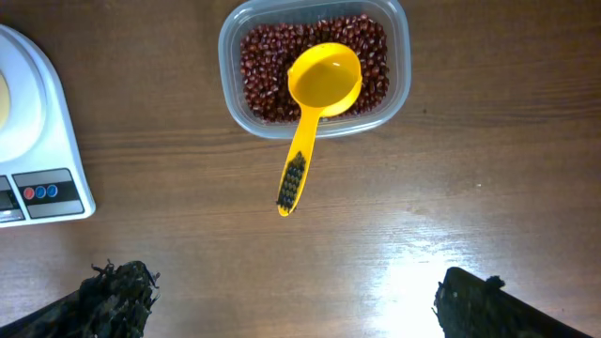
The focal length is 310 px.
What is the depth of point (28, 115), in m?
0.312
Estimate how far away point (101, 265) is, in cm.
37.9
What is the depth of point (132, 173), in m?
0.356
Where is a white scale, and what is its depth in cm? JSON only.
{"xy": [44, 189], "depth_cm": 34.4}
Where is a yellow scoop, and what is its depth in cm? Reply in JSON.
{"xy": [324, 73], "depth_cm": 27.7}
